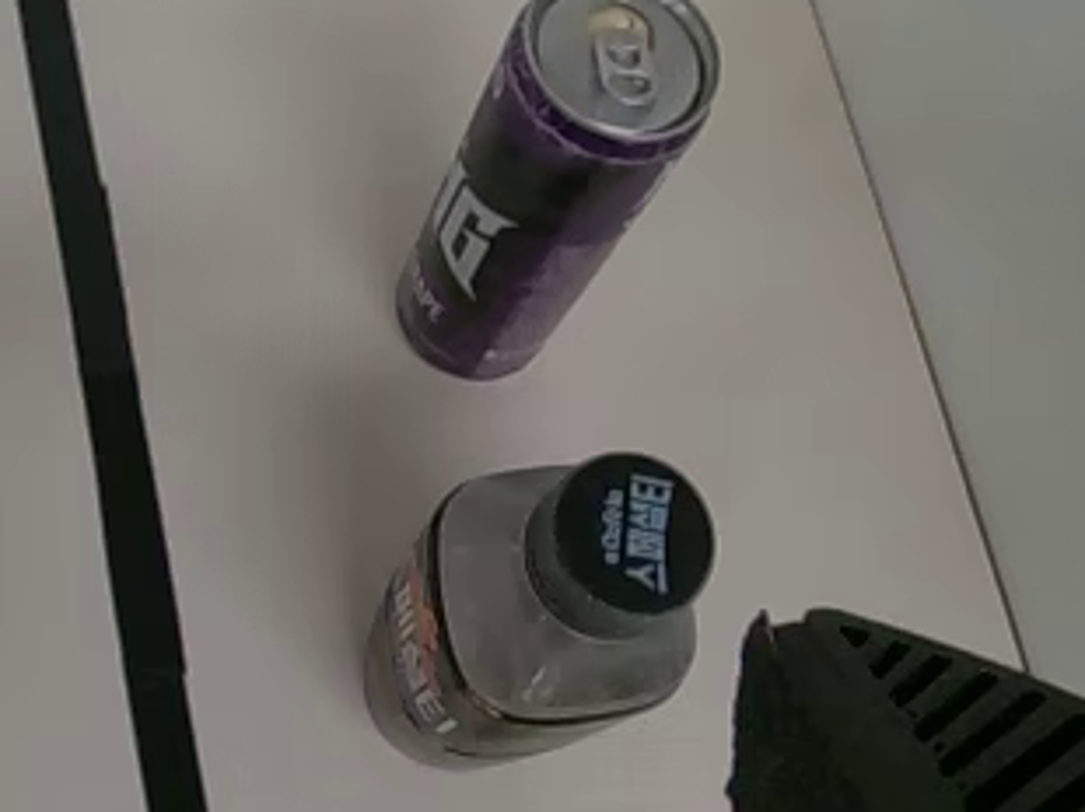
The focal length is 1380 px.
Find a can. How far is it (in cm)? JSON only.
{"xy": [547, 194], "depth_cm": 37.9}
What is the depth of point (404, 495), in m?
0.476
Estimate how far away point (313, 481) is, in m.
0.471
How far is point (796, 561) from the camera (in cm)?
49.7
